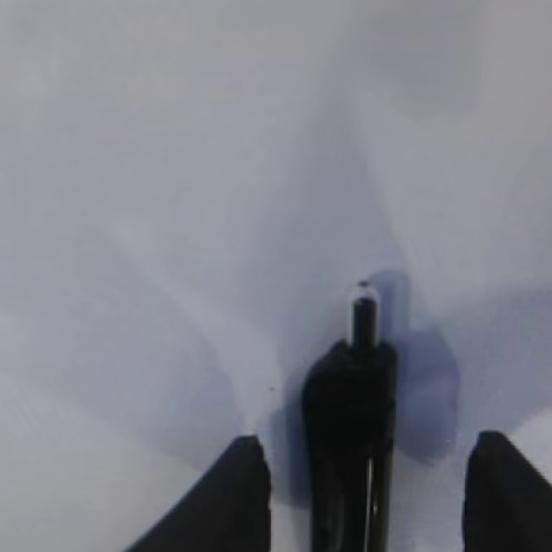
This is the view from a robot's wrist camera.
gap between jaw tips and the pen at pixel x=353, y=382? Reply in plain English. The distance from the fingertips to the pen is 0.6 inches.
